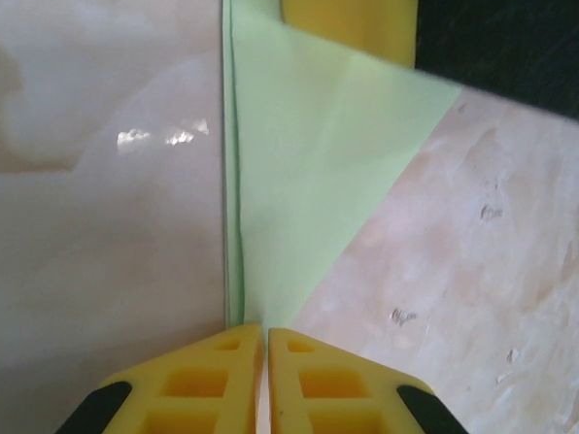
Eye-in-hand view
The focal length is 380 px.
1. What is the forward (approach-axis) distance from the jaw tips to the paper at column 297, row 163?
0.020 metres
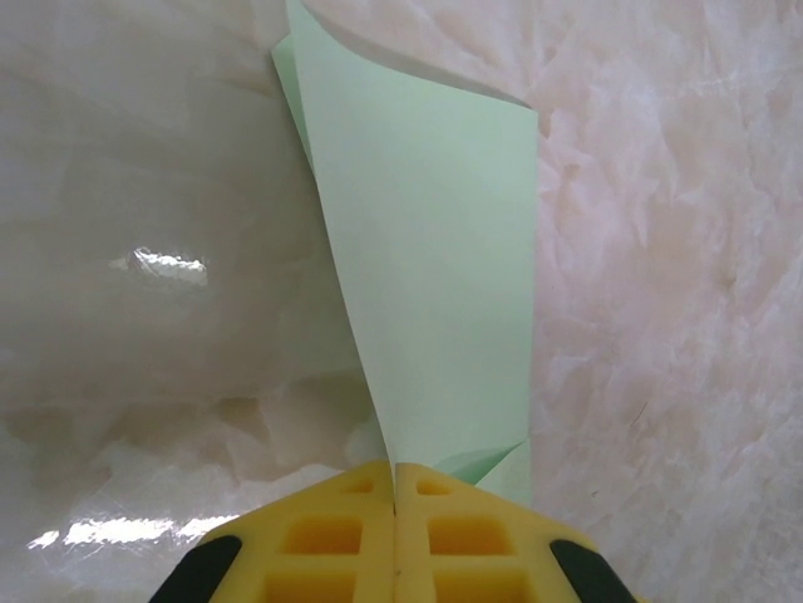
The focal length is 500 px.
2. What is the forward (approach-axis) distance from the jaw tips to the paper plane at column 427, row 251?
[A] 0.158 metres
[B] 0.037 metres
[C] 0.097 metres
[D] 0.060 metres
D
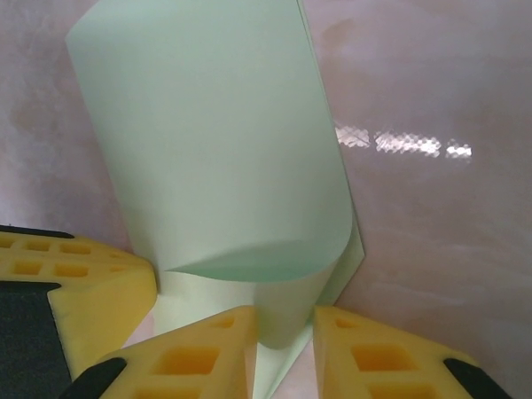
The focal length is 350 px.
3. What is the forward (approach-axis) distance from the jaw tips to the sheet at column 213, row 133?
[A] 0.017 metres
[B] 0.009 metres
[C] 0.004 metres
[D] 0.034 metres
D
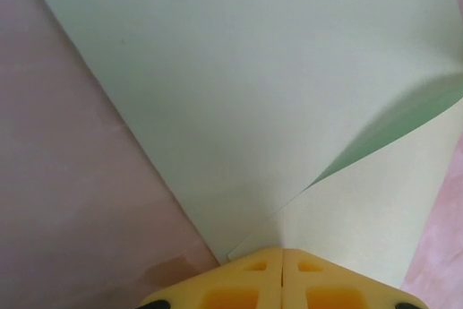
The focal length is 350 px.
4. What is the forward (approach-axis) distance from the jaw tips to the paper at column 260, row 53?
0.007 metres
